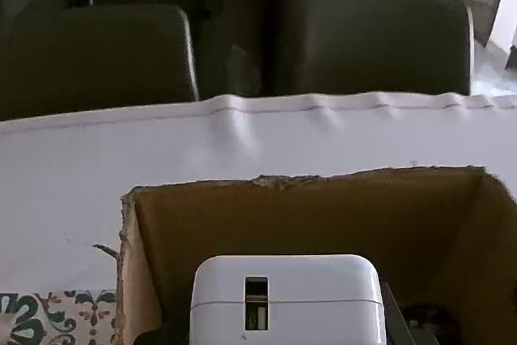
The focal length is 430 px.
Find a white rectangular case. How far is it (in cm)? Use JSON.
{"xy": [287, 322], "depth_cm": 8.7}
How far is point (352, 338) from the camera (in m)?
0.086
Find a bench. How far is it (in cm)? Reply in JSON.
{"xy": [357, 146], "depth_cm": 52.3}
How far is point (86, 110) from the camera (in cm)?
57.4
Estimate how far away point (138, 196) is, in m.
0.222
